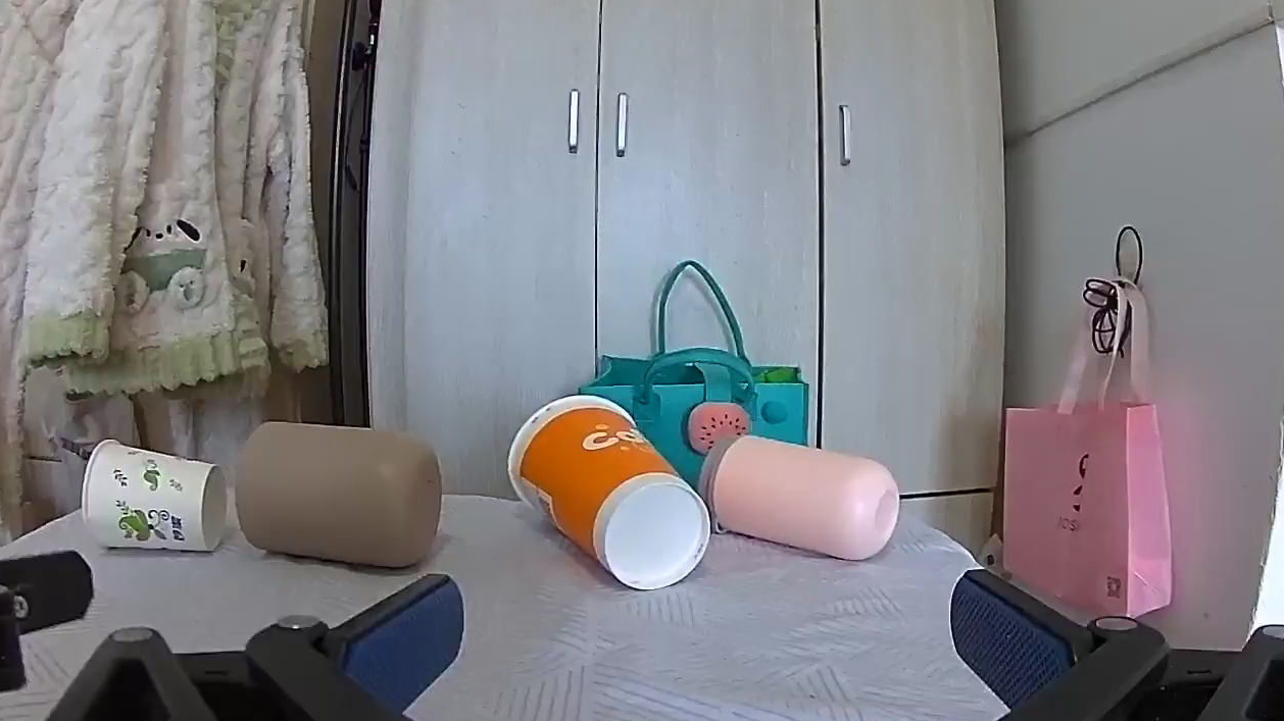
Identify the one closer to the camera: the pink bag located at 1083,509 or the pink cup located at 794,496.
pink cup

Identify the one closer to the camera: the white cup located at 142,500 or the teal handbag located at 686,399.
white cup

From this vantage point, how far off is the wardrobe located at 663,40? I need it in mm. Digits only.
1081

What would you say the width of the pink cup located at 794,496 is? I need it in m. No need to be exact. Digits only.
0.06

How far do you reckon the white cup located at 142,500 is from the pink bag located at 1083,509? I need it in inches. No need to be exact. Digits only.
39

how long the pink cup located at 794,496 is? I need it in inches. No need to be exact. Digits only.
5

